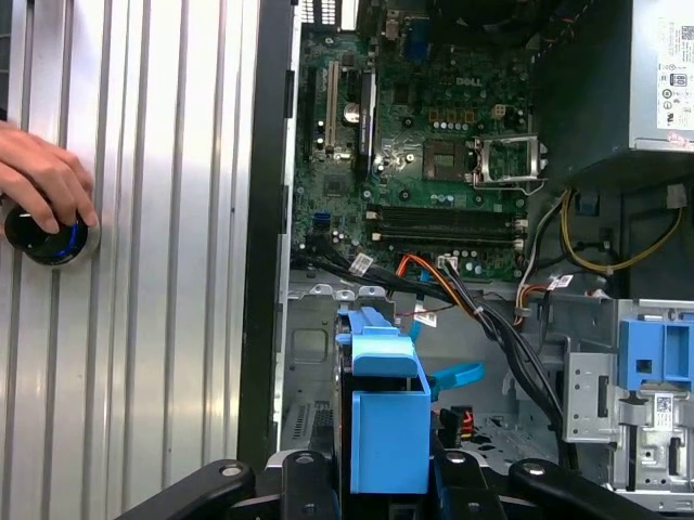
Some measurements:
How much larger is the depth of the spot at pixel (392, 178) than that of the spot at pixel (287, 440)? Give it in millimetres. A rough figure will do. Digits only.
105
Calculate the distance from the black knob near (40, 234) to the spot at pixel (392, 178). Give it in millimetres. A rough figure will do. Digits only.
335
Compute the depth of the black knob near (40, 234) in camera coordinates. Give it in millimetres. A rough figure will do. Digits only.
390
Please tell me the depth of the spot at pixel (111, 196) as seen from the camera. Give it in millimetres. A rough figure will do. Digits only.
443
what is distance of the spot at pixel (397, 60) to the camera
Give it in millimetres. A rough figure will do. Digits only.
438
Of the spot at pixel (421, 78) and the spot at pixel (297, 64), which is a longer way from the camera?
spot at pixel (421, 78)
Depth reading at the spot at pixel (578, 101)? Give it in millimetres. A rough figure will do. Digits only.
364
